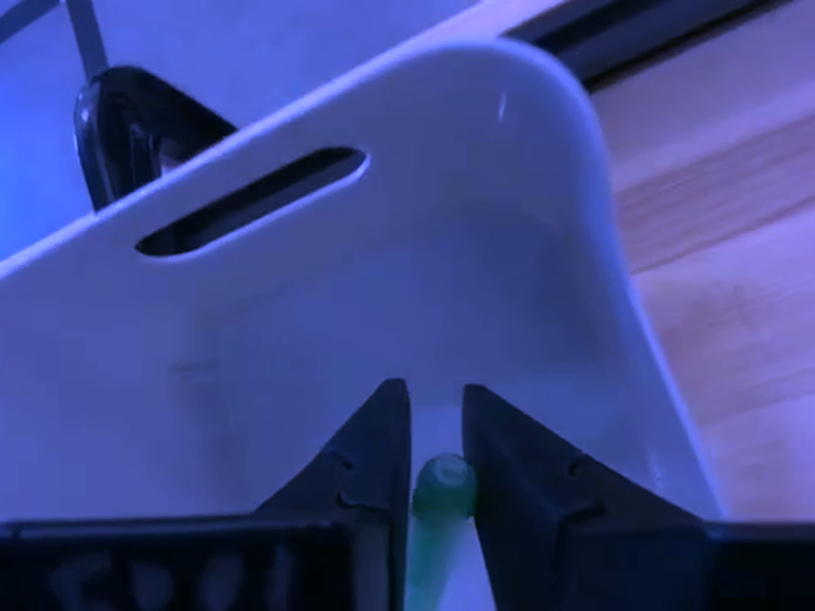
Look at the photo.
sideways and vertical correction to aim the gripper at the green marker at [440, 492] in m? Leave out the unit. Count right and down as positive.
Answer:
[-0.001, +0.007]
